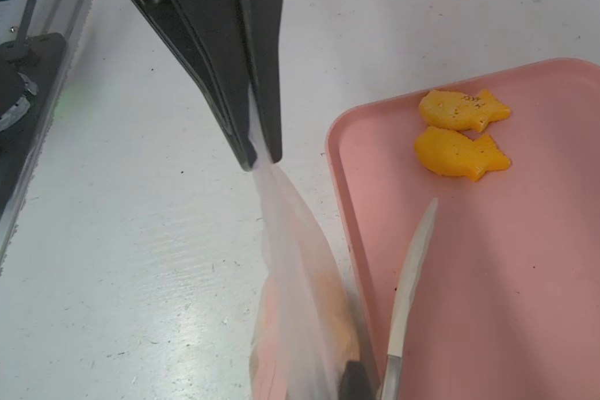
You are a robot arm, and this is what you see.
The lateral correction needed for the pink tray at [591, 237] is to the right.
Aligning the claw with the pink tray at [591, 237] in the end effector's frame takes 170 mm to the right and 57 mm down.
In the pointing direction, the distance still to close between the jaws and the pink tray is 135 mm.
